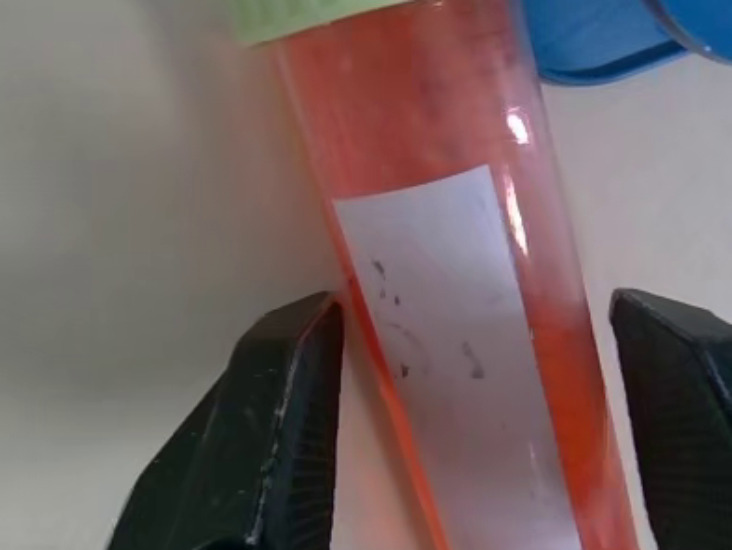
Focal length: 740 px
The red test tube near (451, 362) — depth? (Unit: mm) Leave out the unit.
91
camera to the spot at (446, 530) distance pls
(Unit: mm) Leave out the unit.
107
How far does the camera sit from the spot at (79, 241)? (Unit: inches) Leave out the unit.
3.8
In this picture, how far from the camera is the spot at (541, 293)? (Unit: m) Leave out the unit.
0.089
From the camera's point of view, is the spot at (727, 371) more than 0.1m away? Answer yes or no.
No.
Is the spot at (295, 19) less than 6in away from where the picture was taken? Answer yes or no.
Yes.
